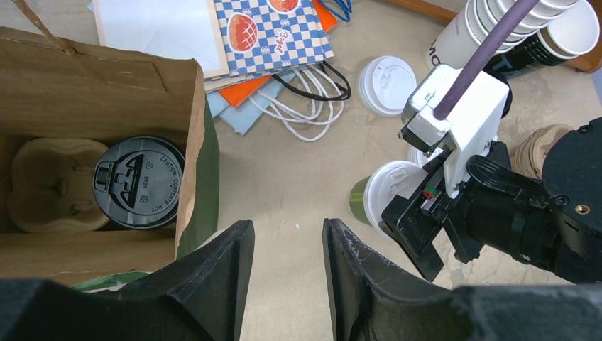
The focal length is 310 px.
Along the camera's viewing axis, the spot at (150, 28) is 15.2 in out.
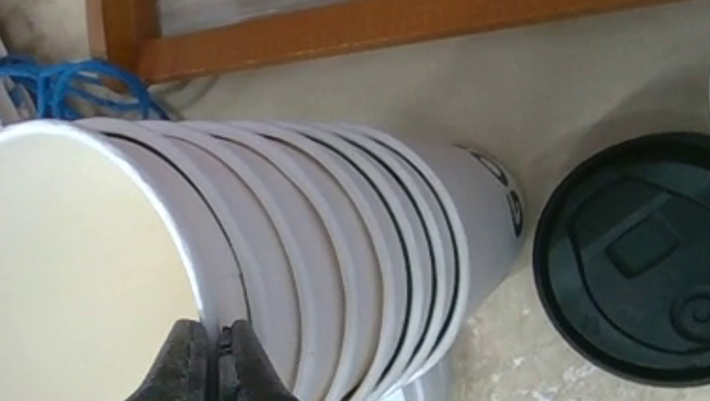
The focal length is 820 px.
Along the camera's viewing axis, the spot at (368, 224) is 7.4 in out.
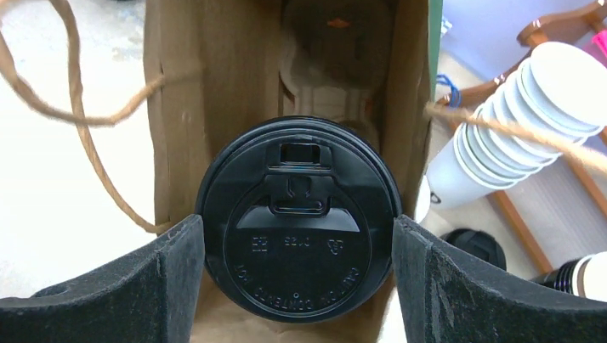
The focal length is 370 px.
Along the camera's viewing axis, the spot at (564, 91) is 12.1 in out.
